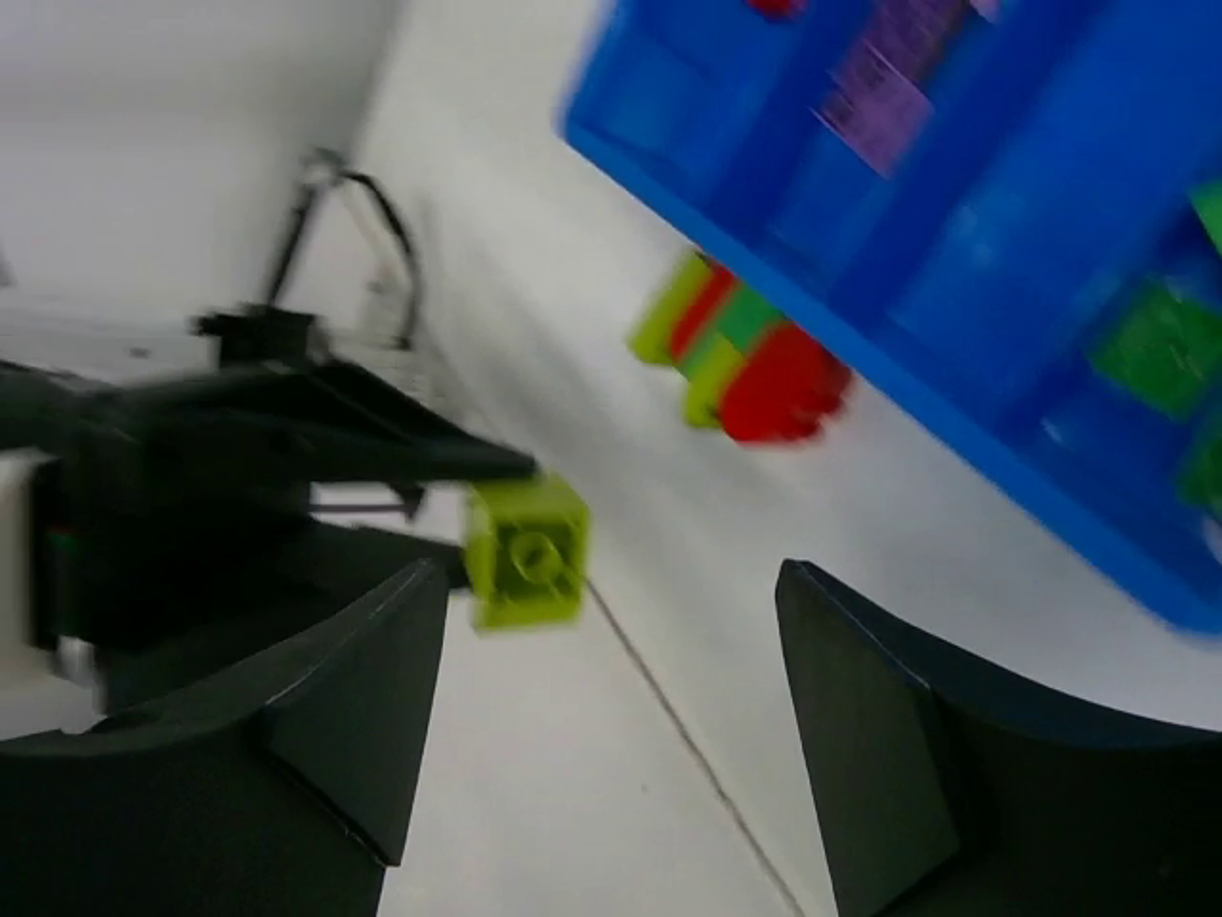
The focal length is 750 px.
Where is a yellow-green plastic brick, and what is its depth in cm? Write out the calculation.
Location: (527, 526)
Opposite edges: (527, 482), (527, 627)
Size in the image = 627 - 482 = 145 px
Real size: about 4.5 cm
Distance from the camera = focal length * real size / size in the image = 750 * 4.5 / 145 = 23.3 cm
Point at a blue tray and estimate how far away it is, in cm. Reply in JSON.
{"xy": [951, 182], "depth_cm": 29.0}
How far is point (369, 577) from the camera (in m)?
0.234
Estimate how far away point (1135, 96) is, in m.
0.267
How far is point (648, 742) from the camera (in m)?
0.428
